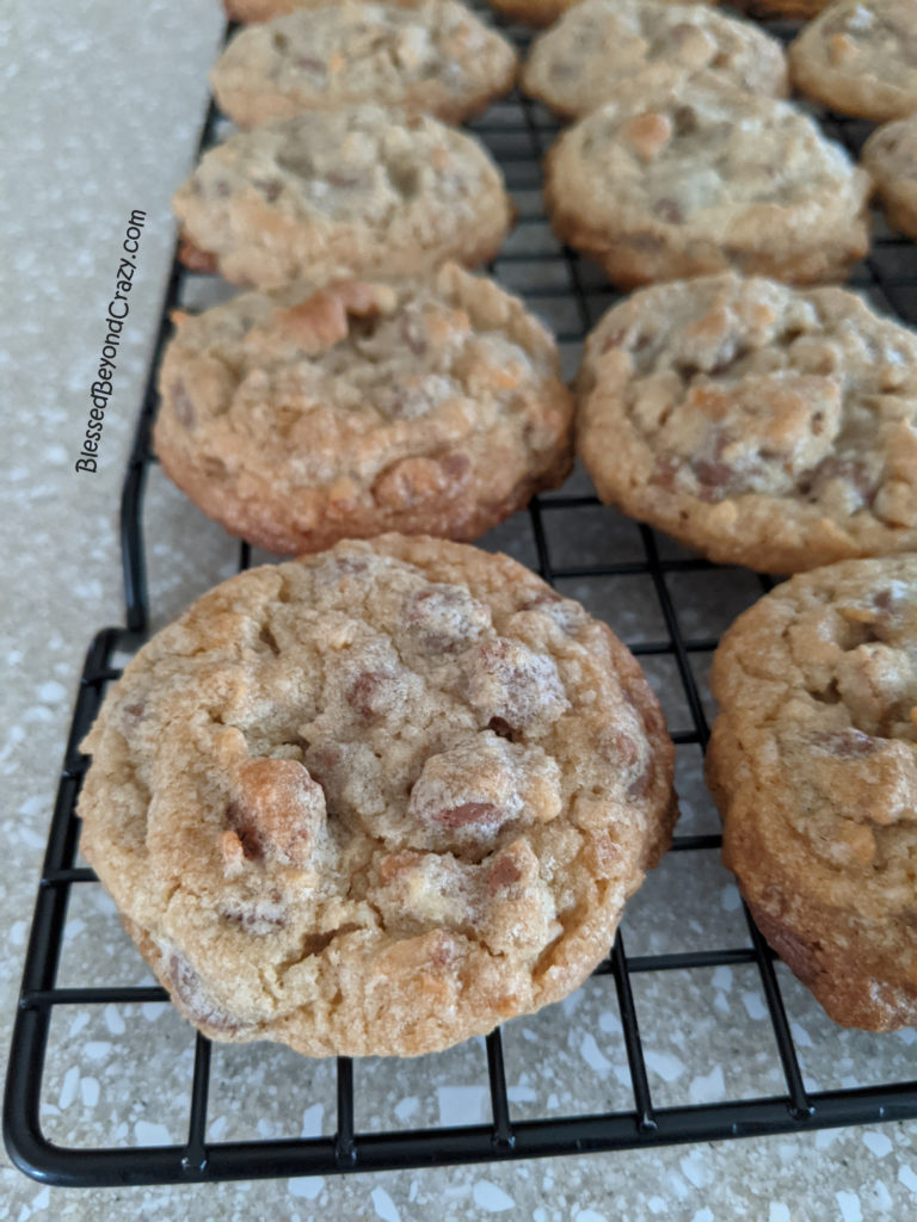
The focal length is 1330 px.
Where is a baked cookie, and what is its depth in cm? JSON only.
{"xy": [377, 800], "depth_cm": 17.6}
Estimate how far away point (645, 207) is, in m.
0.24
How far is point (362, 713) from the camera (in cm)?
18.3
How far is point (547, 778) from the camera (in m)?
0.17
